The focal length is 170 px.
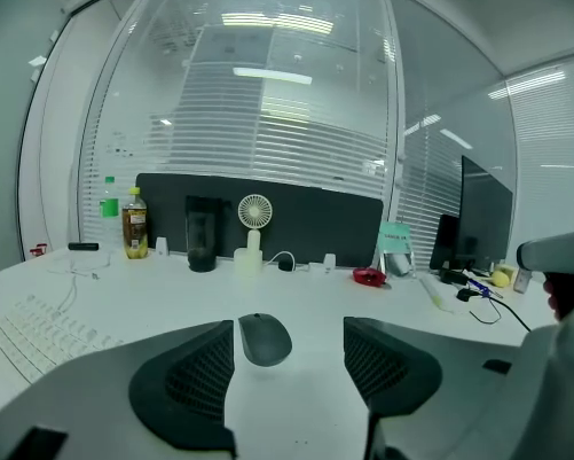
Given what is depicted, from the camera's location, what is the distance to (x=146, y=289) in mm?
291

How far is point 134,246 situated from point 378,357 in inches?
22.78

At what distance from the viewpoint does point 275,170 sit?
548 mm

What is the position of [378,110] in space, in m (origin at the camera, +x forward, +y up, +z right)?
(0.542, 0.460, 0.345)

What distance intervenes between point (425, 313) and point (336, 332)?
0.793ft

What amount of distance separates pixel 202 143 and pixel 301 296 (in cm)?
55.9

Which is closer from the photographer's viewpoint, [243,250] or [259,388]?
[259,388]

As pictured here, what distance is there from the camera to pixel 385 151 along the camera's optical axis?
1.851ft

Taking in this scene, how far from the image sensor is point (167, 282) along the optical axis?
0.335 m

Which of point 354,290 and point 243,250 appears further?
point 243,250

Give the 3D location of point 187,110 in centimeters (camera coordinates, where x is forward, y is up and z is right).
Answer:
(49.4, 41.9, -34.8)

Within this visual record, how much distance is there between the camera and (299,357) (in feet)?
0.657

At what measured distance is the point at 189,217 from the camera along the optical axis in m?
0.388

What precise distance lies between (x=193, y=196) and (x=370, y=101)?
69.4 centimetres

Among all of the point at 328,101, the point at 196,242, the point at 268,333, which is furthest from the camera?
the point at 328,101

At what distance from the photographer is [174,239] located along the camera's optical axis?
0.476 metres

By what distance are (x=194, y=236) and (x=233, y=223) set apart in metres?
0.118

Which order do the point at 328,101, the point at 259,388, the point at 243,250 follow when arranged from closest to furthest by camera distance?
the point at 259,388, the point at 243,250, the point at 328,101

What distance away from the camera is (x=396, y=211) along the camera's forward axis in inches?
22.02

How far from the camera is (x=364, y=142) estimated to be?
555 mm

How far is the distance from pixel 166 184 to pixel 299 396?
0.570 m

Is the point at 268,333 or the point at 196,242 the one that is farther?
the point at 196,242

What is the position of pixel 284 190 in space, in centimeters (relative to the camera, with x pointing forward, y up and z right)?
(48.2, 11.0, -0.7)
